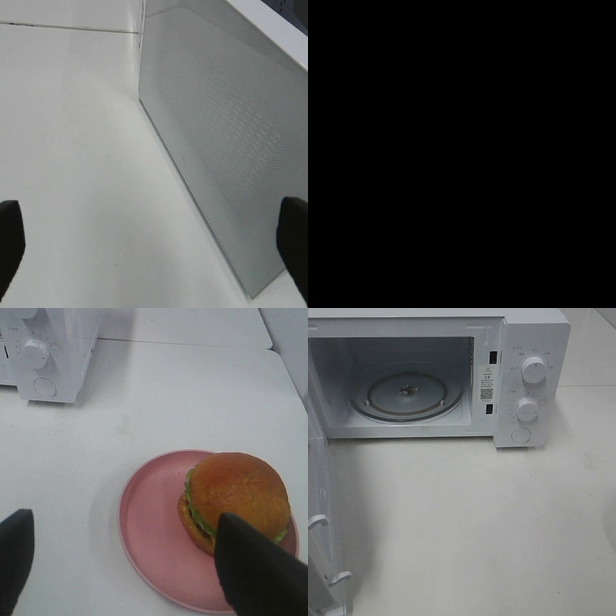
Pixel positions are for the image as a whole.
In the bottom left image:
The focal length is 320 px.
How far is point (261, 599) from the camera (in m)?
0.091
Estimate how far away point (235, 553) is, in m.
0.106
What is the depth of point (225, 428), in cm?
51.1
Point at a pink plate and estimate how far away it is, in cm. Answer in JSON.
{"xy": [151, 520], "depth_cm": 38.4}
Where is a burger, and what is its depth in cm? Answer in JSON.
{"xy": [233, 490], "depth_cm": 30.2}
